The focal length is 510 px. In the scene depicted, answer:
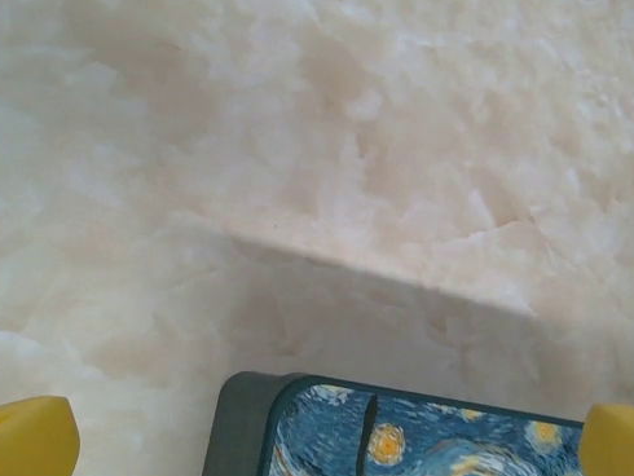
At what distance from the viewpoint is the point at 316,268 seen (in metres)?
0.244

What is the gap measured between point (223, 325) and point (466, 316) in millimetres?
133

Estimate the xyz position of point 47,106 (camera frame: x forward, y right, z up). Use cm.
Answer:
(20.8, -11.0, 5.4)

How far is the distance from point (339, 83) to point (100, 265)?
0.493 feet

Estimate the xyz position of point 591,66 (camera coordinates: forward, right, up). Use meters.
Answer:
(0.363, 0.200, 0.124)

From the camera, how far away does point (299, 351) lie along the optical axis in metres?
0.233

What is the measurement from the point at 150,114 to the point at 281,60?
73mm

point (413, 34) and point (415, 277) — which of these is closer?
point (415, 277)

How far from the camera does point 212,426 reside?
0.209 meters

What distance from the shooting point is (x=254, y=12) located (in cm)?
25.6

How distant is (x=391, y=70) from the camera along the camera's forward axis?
28.6cm

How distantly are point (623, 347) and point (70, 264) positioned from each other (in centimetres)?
32.4

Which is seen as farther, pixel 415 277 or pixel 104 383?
pixel 415 277

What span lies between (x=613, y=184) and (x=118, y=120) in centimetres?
31.9

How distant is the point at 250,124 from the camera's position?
24.4 cm

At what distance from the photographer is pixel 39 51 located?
0.211 m

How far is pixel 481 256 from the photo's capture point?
11.30 inches

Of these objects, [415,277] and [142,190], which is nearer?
[142,190]

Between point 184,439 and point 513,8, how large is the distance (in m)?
0.329

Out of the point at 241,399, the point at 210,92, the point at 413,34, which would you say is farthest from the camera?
the point at 413,34

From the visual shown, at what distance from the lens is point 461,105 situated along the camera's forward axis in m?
0.303

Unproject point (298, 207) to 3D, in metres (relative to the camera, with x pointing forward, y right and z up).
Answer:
(0.246, -0.009, 0.015)

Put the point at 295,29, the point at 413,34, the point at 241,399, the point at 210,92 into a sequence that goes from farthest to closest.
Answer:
1. the point at 413,34
2. the point at 295,29
3. the point at 210,92
4. the point at 241,399
